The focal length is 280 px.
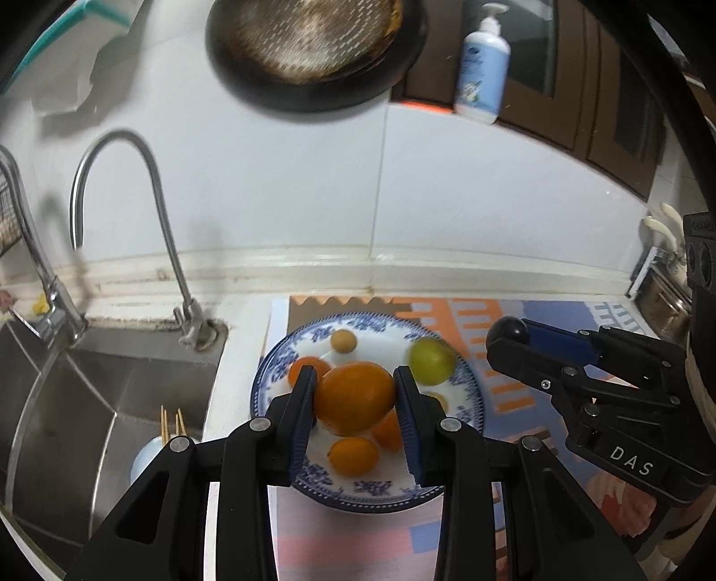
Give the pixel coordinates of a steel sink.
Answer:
(67, 402)

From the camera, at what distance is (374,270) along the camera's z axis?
364 mm

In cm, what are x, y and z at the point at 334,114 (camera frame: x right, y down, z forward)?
(-2.2, -20.2, 24.2)

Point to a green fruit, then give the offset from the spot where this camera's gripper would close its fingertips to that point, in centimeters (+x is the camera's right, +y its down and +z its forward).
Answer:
[431,361], offset (7.0, 1.8, 11.1)

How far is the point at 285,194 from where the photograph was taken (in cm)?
29.8

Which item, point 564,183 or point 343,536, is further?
point 564,183

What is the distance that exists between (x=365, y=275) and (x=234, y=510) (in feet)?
1.10

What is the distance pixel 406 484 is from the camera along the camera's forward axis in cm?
17.9

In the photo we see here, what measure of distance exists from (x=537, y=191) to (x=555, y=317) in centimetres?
20.5

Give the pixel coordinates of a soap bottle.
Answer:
[483,67]

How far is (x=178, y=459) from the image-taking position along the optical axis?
0.179 feet

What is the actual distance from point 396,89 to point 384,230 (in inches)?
7.78

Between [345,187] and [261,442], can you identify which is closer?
[261,442]

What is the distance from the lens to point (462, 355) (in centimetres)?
29.9

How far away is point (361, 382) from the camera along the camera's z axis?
0.338 feet

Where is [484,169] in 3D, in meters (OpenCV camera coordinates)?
(0.165, -0.171, 0.292)

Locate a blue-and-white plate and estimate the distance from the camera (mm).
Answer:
(367, 490), 174 mm

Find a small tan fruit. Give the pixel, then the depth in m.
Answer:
(343, 341), 0.282 m

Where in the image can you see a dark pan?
(313,49)

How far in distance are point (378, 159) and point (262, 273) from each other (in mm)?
206

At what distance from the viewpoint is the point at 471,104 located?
0.25 m

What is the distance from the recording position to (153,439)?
0.20m
